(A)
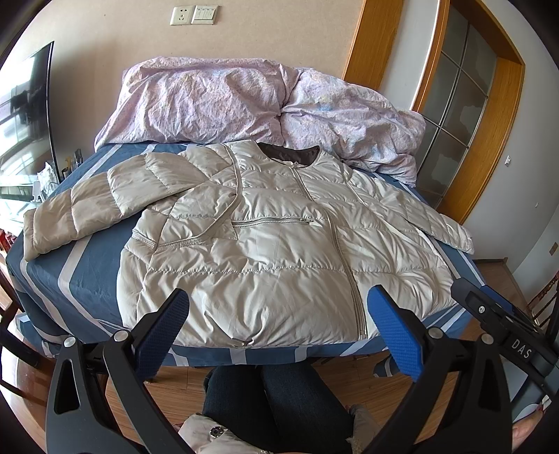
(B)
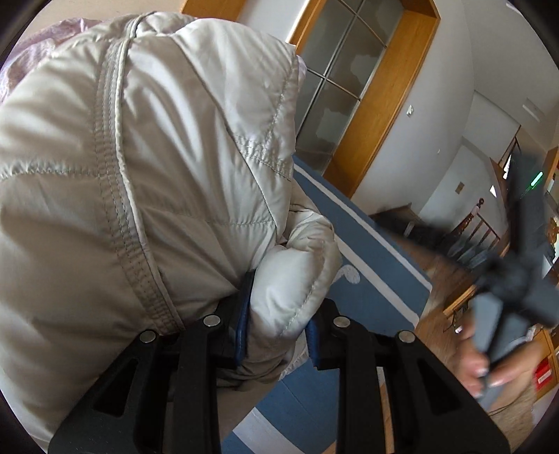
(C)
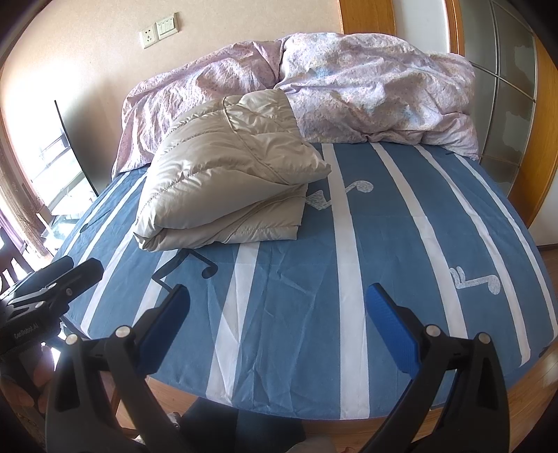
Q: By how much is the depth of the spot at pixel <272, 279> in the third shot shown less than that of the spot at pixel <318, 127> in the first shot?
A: 37.7 centimetres.
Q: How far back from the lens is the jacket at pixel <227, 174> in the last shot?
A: 24.7 centimetres.
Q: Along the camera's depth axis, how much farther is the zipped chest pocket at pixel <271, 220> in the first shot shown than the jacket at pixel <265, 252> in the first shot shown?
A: 5.2 centimetres.
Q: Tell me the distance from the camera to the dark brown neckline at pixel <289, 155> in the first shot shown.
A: 59.5 centimetres.
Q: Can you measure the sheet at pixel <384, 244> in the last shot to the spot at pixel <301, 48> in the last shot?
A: 49.4 centimetres.
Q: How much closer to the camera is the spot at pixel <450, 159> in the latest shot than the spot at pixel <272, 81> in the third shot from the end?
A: 17.0 centimetres.
